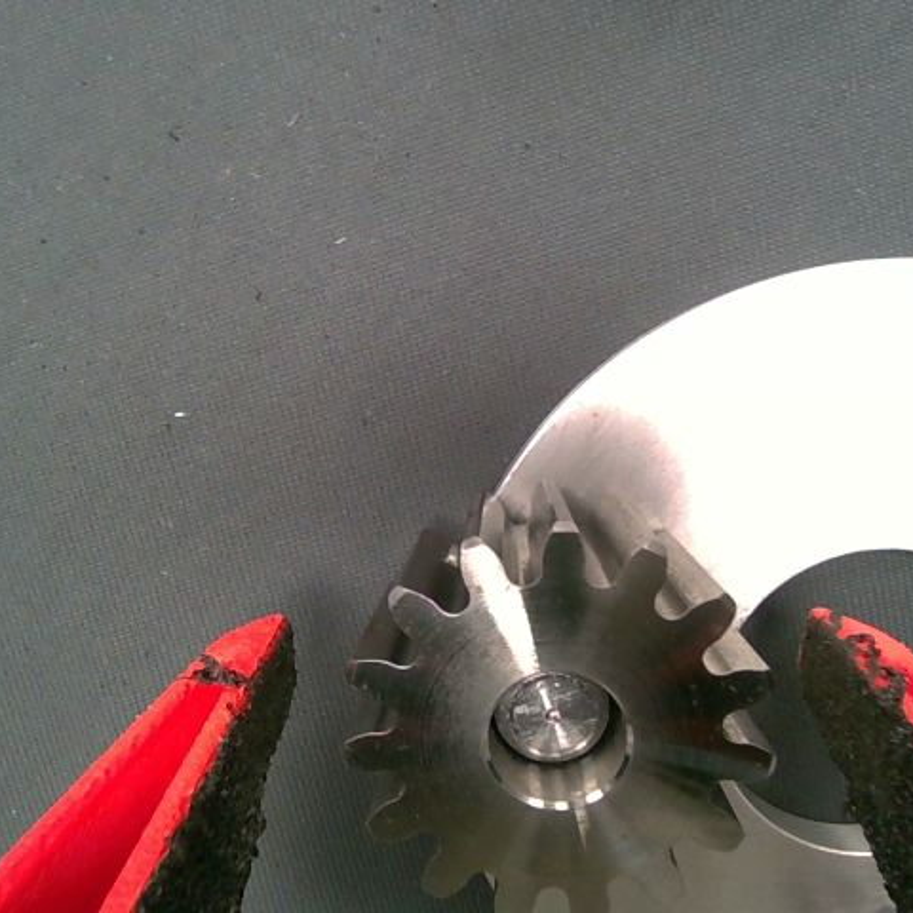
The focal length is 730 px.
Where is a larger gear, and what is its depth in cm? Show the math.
Position in the image: (575, 803)
Edges: (403, 649), (734, 820)
Size in the image = √((734 − 403)² + (820 − 649)²) = 373 px
True size ≈ 4.3 cm
Distance from the camera = focal length × true size ÷ size in the image = 730 × 4.3 ÷ 373 = 8.4 cm
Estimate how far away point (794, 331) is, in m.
0.106
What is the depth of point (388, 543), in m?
0.117
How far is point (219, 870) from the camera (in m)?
0.074
